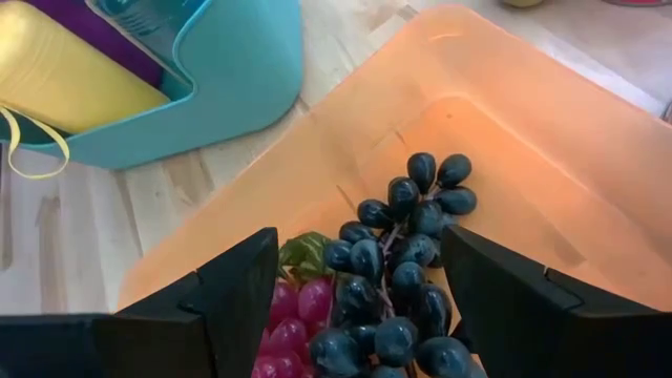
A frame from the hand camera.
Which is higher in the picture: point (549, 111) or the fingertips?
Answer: Point (549, 111)
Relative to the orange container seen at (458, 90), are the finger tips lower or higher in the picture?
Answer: Lower
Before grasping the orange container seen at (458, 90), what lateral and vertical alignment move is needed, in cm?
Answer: Right by 7.5 centimeters, up by 3.5 centimeters
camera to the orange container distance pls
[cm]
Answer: About 23.6 centimeters
